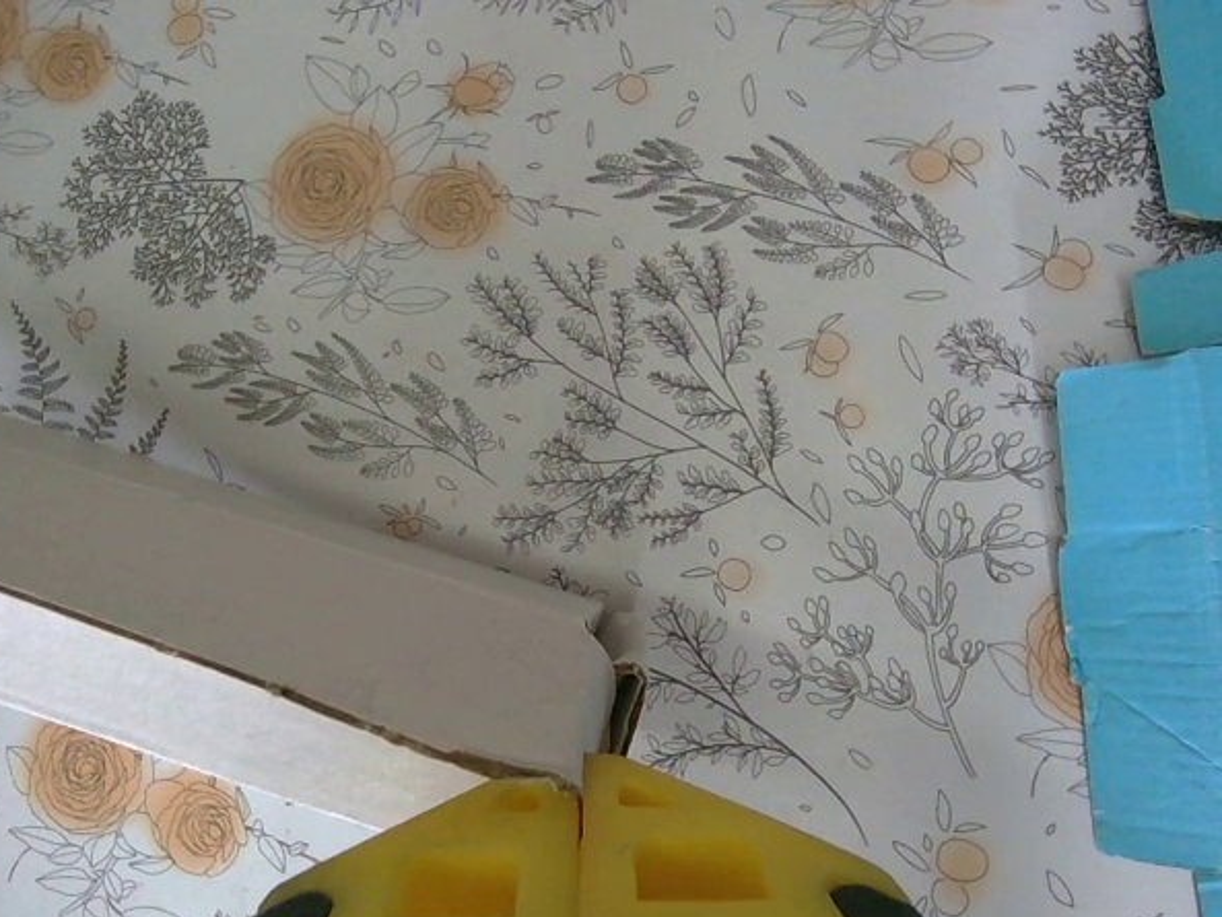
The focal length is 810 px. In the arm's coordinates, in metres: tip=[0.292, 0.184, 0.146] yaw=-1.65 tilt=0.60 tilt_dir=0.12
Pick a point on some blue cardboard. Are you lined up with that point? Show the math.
Blue cardboard: at (1140, 578)
Where the gripper would land if lowered vertically: (636, 689)
Gap right in the image ≈ 0.127 m
Gap up in the image ≈ 0.028 m
Image right, in the arm's axes = (cos(yaw), sin(yaw)) = (cos(-1.65), sin(-1.65)) = (-0.079, -0.997)
Image up, in the arm's axes = (-sin(yaw), cos(yaw)) = (0.997, -0.079)
Move = gap right × image right + gap up × image up = 0.127 × (-0.079, -0.997) + 0.028 × (0.997, -0.079) = (0.018, -0.129) m
New position = tip + move = (0.292, 0.184) + (0.018, -0.129) = (0.310, 0.055) m
Distance to move = √(0.018² + (-0.129)²) = 0.130 m
Lined up (within 0.02 m)? 0.130 ≥ 0.02, so no
